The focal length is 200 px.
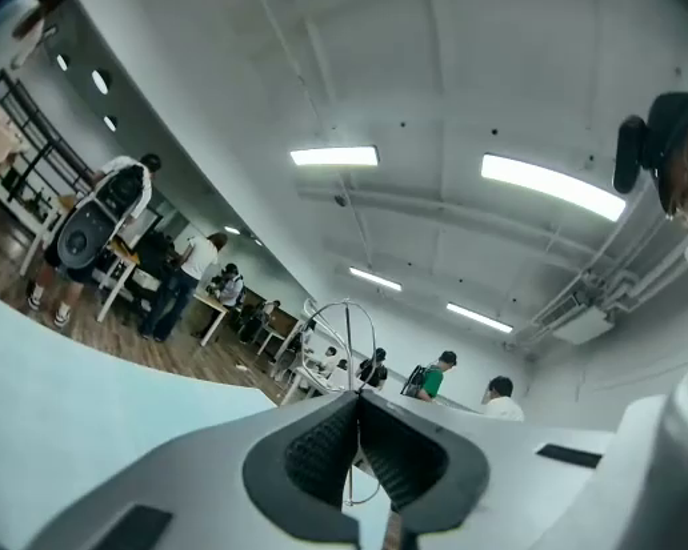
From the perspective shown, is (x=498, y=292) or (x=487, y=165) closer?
(x=487, y=165)

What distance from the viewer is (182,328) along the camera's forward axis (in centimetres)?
269.0

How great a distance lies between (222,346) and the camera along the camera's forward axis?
3.19 m

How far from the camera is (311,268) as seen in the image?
5021 mm

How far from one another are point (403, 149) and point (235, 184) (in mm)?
2569

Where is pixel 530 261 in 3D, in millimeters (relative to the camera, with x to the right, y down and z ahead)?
(2722, -259, 2307)

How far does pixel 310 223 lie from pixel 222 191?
2055mm

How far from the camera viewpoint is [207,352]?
2524mm

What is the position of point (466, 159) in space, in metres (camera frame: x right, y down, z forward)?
(1.440, -1.435, 2.041)

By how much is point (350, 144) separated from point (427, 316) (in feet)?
11.79

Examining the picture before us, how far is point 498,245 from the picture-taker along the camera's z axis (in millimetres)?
2511

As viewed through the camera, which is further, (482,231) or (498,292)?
(498,292)

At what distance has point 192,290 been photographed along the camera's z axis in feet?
7.10

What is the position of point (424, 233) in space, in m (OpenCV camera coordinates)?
(1.329, -0.704, 3.185)

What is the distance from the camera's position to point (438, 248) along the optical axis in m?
3.20

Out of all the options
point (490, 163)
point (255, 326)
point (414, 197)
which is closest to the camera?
point (490, 163)

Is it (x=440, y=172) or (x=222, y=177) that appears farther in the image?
(x=222, y=177)

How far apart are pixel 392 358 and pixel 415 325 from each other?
2.858 feet

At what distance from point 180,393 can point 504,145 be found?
3.09 m

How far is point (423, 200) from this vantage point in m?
2.65

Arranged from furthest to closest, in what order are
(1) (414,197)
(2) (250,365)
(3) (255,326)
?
(3) (255,326) → (2) (250,365) → (1) (414,197)

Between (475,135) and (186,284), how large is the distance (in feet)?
12.24

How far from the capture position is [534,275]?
2.37 m
